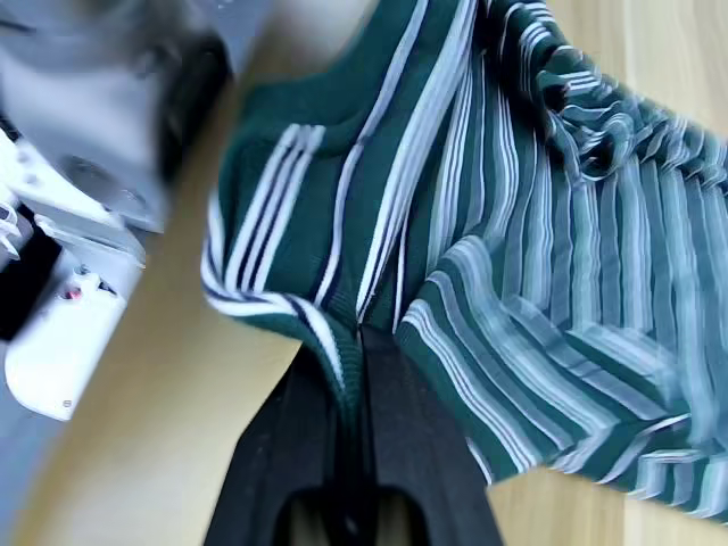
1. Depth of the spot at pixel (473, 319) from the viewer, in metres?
0.142 metres
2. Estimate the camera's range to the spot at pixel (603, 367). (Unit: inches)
5.9 inches
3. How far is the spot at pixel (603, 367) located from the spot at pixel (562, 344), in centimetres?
2.0 centimetres
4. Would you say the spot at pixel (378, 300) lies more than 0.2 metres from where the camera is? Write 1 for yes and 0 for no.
0
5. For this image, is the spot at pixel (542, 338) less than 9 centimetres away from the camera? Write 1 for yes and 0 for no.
0
